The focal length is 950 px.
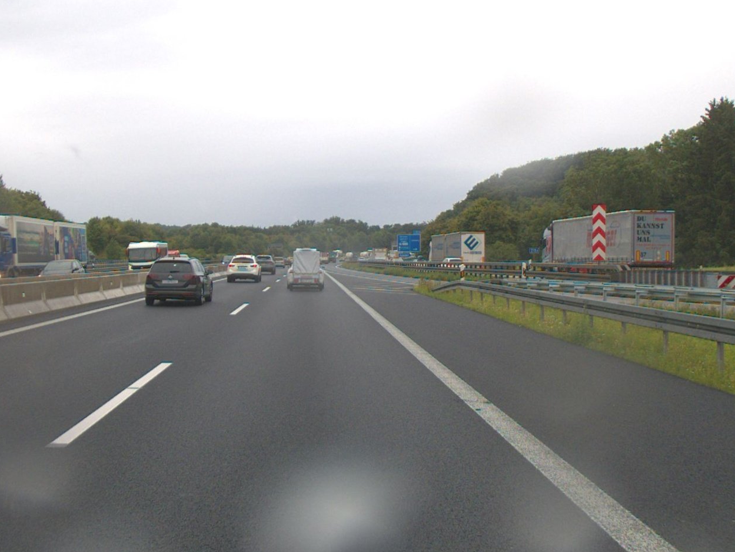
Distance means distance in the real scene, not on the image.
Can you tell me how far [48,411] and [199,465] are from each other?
9.94 feet

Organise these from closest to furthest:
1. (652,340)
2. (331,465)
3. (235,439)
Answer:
(331,465) → (235,439) → (652,340)

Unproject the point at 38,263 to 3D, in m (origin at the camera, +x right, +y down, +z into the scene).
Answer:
(-18.80, -0.70, 53.56)

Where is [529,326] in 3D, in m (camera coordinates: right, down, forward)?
(3.78, 1.12, 22.38)

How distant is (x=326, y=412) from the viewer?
378 inches

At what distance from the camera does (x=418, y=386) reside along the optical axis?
37.8 ft

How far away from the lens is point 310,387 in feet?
36.9

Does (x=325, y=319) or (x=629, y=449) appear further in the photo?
(x=325, y=319)

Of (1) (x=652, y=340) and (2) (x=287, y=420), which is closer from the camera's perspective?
(2) (x=287, y=420)

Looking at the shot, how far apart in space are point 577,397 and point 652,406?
87 cm

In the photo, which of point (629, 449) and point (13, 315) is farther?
point (13, 315)

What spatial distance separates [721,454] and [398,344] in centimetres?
978

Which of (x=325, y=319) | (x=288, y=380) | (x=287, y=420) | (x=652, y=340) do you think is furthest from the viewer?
(x=325, y=319)

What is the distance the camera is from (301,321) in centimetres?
2287

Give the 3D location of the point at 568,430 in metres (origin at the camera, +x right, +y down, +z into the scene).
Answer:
(1.83, 1.34, 8.79)

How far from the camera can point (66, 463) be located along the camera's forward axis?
7.07m

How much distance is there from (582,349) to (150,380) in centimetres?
813

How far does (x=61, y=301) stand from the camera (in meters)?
26.1

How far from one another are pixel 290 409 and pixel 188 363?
4262 mm

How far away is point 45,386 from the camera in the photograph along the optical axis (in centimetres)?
1129

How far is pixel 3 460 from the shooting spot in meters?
7.15

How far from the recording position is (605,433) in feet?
28.4

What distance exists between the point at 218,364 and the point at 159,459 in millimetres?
6519
